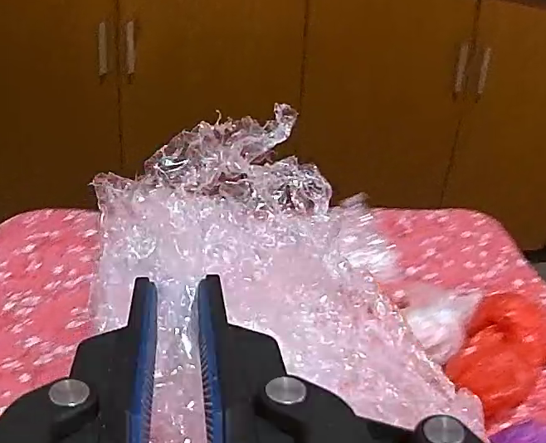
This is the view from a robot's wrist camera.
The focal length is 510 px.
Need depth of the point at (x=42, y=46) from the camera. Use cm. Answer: 92.9 cm
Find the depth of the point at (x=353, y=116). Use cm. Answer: 106.8 cm
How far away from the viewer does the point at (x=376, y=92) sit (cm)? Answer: 104.3 cm
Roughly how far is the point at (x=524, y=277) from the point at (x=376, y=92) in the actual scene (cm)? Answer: 65.8 cm
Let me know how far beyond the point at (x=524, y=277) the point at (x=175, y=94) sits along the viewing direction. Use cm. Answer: 53.8 cm
